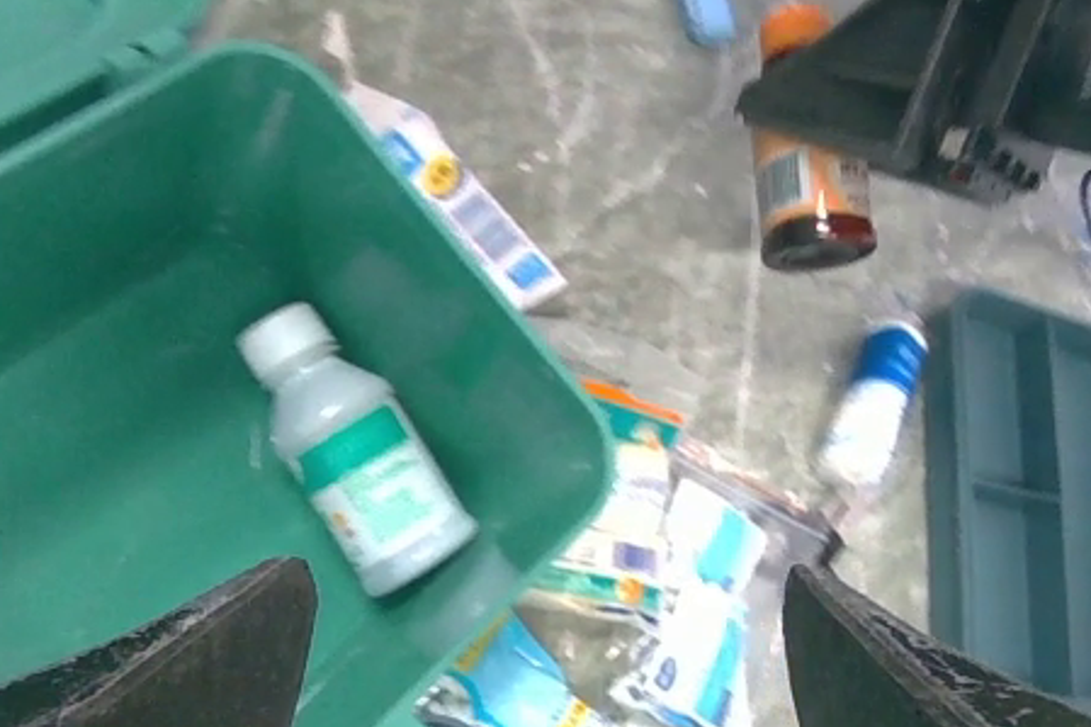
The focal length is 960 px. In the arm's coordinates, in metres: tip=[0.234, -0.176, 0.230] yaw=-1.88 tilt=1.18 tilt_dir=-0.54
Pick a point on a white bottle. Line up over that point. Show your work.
White bottle: pixel (372, 480)
Where the gripper would land: (299, 653)
Offset right in the picture ≈ 0.010 m
Offset up in the picture ≈ 0.055 m
Picture right, in the arm's axes = (cos(yaw), sin(yaw)) = (cos(-1.88), sin(-1.88)) = (-0.304, -0.953)
Picture up, in the arm's axes = (-sin(yaw), cos(yaw)) = (0.953, -0.304)
Move = offset right × picture right + offset up × picture up = 0.010 × (-0.304, -0.953) + 0.055 × (0.953, -0.304) = (0.049, -0.026) m
Target = tip + move = (0.234, -0.176) + (0.049, -0.026) = (0.283, -0.202) m
Distance to move = √(0.049² + (-0.026)²) = 0.055 m
Lined up before moving (within 0.02 m)? 0.055 ≥ 0.02, so no
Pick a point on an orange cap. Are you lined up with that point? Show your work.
Orange cap: pixel (793, 25)
Where the gripper would land: (299, 653)
Offset right in the picture ≈ 0.147 m
Offset up in the picture ≈ 0.239 m
Picture right, in the arm's axes = (cos(yaw), sin(yaw)) = (cos(-1.88), sin(-1.88)) = (-0.304, -0.953)
Picture up, in the arm's axes = (-sin(yaw), cos(yaw)) = (0.953, -0.304)
Move = offset right × picture right + offset up × picture up = 0.147 × (-0.304, -0.953) + 0.239 × (0.953, -0.304) = (0.183, -0.213) m
Target = tip + move = (0.234, -0.176) + (0.183, -0.213) = (0.417, -0.389) m
Distance to move = √(0.183² + (-0.213)²) = 0.281 m
Lined up (within 0.02 m)? 0.281 ≥ 0.02, so no
